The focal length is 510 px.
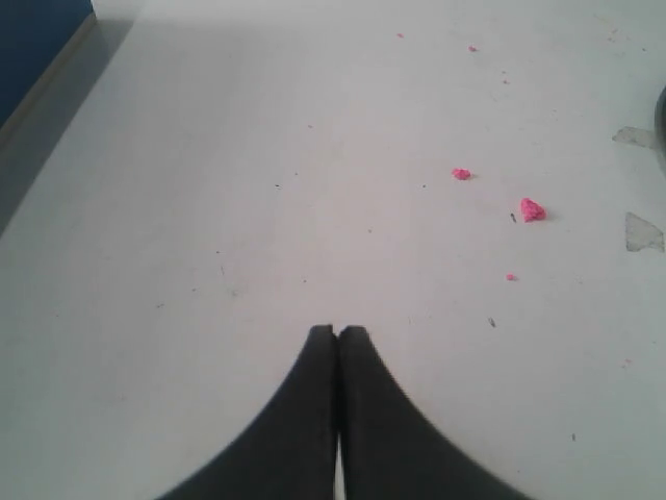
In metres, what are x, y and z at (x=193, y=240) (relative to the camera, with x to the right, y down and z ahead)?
(-0.077, 0.007, 0.286)

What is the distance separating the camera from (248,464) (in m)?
0.066

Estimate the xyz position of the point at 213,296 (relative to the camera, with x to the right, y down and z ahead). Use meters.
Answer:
(-0.060, 0.036, 0.262)

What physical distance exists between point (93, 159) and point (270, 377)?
0.193 metres

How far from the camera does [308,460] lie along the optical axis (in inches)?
2.63

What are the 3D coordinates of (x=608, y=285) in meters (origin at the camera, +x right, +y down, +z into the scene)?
(0.145, 0.031, 0.270)

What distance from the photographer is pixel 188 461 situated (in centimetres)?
21.0

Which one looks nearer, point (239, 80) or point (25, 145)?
point (25, 145)

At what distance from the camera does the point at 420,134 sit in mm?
349

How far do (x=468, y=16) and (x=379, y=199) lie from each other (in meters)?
0.257

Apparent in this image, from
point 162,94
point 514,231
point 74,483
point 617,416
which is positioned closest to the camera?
point 74,483

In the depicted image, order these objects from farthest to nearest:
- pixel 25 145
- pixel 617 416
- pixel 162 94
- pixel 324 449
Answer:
pixel 162 94
pixel 25 145
pixel 617 416
pixel 324 449

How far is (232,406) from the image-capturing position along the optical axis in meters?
0.224

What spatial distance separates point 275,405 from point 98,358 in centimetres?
18.8

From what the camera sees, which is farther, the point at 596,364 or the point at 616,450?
the point at 596,364

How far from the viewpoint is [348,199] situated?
308 millimetres

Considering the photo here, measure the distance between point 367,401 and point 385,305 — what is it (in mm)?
178

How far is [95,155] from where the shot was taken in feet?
1.090

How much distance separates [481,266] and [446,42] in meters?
0.239

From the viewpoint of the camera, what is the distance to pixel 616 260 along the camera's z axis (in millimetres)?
281

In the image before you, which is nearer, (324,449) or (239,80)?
(324,449)

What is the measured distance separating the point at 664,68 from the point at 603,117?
0.329 ft

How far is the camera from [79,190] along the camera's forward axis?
1.024 feet
